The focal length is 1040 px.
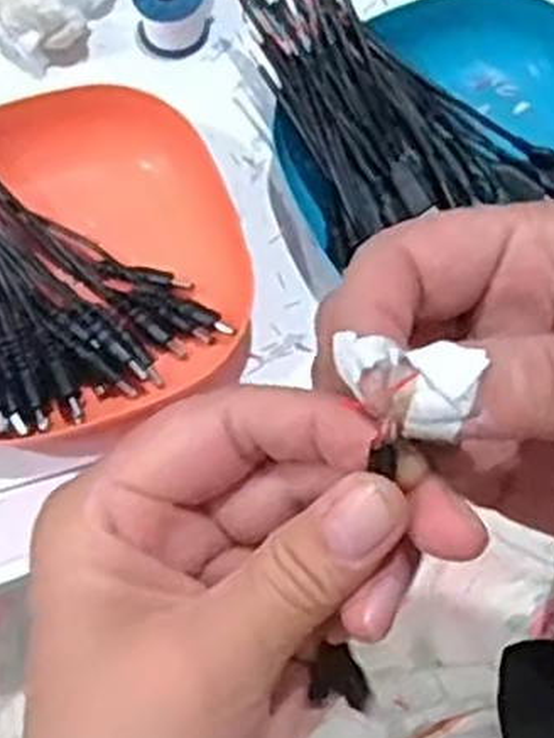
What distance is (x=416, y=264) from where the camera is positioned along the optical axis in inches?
9.08

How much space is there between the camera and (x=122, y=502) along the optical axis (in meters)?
0.221

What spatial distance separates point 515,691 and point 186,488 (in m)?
0.226

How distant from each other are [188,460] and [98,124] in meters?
0.249

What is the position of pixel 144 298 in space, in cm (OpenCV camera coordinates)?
(-5.2, -2.6, 41.5)

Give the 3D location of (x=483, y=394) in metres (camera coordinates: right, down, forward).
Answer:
(0.040, 0.005, 0.203)

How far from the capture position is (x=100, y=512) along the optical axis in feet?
0.719

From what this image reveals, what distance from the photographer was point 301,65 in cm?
42.3

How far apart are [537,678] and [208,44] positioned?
11.81 inches

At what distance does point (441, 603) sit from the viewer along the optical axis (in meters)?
0.461

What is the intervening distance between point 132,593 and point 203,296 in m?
0.212

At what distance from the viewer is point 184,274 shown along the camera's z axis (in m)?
0.420

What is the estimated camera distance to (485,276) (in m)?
0.233

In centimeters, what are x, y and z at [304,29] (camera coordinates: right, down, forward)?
(1.1, -13.1, 42.8)

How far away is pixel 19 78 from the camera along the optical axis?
47.3 cm

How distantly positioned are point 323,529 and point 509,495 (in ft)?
0.239

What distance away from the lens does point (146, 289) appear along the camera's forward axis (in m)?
0.418

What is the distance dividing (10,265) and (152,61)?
0.124m
